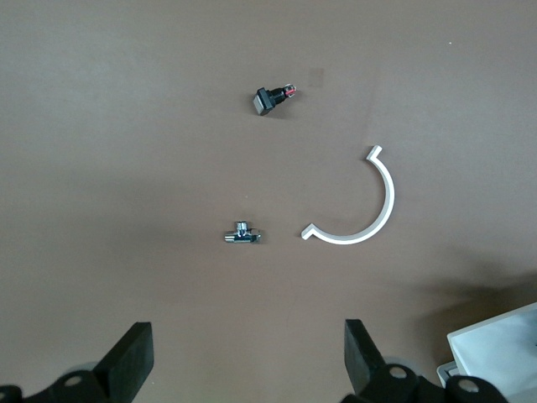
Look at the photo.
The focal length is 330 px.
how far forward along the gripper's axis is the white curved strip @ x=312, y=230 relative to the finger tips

15.0in.

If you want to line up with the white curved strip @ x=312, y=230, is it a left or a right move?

Right.

